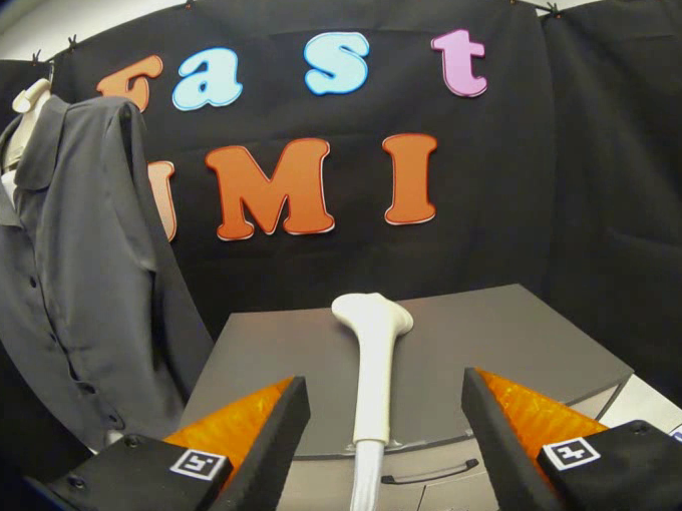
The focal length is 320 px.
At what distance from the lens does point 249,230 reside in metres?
0.97

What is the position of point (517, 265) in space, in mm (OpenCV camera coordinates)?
(635, 47, 1051)

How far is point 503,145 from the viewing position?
2.953 feet

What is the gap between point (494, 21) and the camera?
733mm

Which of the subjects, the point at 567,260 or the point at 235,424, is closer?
the point at 235,424

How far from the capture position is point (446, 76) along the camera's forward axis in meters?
0.81

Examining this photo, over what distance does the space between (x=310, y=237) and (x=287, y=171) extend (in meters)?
0.24

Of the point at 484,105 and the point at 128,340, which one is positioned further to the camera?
the point at 484,105

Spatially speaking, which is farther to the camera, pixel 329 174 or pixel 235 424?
pixel 329 174

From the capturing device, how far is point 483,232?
3.321 ft

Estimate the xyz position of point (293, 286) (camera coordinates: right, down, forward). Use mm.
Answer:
(-158, 115, 1053)

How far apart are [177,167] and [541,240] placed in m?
1.28

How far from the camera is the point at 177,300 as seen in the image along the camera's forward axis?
1.265 ft

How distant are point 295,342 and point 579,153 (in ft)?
3.59

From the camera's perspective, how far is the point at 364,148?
2.949 feet

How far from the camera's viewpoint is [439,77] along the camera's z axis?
81.5 centimetres

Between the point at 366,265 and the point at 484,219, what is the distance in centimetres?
43.2
